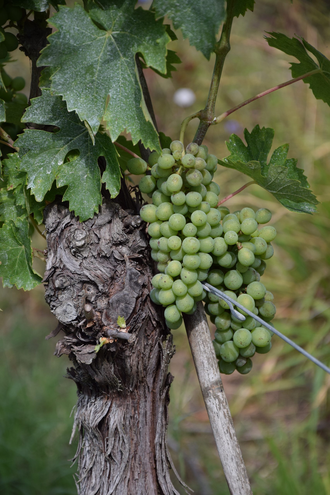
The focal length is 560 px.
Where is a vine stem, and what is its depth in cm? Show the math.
Pixel: (264, 93)
Edge pixels: (212, 122), (320, 69)
Size in the image = sqrt((320 - 212)^2 + (122 - 69)^2) = 120 px
Real size ≈ 9.4 cm
Distance = focal length * real size / size in the image = 560 * 9.4 / 120 = 43.9 cm
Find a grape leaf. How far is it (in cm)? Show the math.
Pixel: (56, 152)
Edge pixels: (29, 106), (100, 203)
Size in the image = sqrt((100 - 29)^2 + (203 - 106)^2) = 120 px
Real size ≈ 9.3 cm
Distance = focal length * real size / size in the image = 560 * 9.3 / 120 = 43.4 cm
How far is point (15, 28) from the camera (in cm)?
45.2
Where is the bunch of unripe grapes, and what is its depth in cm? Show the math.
Pixel: (206, 251)
Edge pixels: (165, 148), (250, 370)
Size in the image = sqrt((250 - 165)^2 + (370 - 148)^2) = 238 px
Real size ≈ 18.4 cm
Distance = focal length * real size / size in the image = 560 * 18.4 / 238 = 43.3 cm
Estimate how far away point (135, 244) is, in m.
0.449
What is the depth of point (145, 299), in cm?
44.6
